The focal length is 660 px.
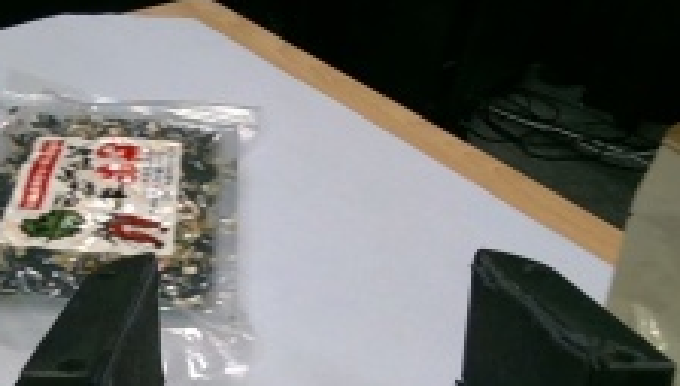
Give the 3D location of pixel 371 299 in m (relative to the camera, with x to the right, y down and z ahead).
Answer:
(0.018, 0.062, 0.387)

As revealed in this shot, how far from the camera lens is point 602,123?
214.2 centimetres

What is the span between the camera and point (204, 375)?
31.6cm

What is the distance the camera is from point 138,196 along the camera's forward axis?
401mm

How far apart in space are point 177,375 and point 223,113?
0.241 meters

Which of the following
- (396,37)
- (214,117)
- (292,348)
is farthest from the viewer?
(396,37)

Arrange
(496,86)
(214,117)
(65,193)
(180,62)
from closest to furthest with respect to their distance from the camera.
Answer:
(65,193) < (214,117) < (180,62) < (496,86)

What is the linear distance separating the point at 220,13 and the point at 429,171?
0.342m

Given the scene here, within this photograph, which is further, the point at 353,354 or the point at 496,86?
the point at 496,86

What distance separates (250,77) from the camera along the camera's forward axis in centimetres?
58.4

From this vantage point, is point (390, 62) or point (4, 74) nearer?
point (4, 74)

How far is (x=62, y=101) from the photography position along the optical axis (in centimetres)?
48.6

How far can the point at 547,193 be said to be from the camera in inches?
21.65

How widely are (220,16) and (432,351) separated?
19.04 inches

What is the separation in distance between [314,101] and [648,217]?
0.343m

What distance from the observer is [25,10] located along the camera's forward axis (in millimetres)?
1220

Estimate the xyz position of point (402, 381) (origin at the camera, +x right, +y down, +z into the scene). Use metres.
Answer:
(0.032, 0.098, 0.342)

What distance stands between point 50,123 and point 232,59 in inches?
7.89

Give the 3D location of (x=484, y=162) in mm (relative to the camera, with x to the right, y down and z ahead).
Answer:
(117, -24, 570)

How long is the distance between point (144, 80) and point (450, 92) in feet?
4.317

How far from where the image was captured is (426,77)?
1771 millimetres

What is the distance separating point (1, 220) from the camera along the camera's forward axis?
0.359 metres

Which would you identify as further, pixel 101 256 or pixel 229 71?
pixel 229 71
